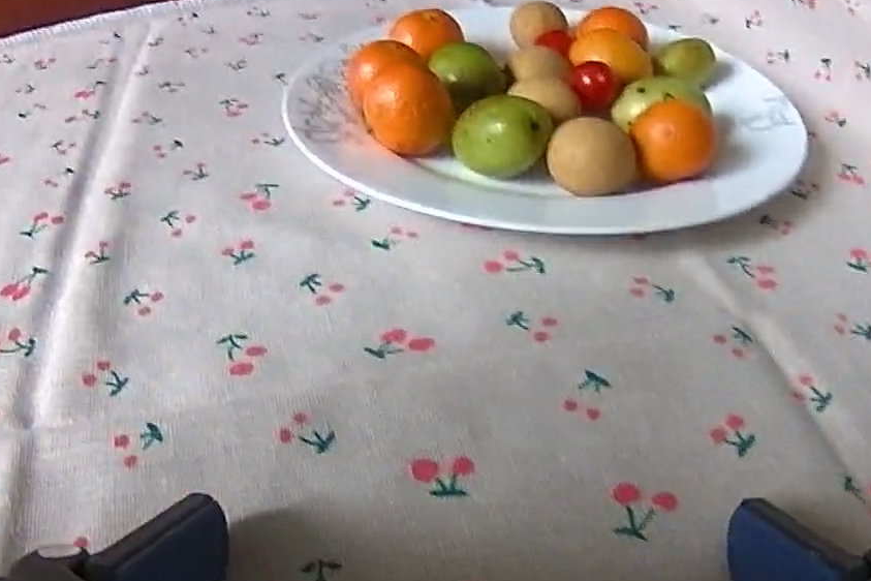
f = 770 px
A grasp on the green fruit at pixel (500, 134) requires a jaw opening of about 3 centimetres.
Going straight from the brown kiwi-like fruit at pixel (535, 18) to the white plate at pixel (765, 140) covers 12 centimetres.
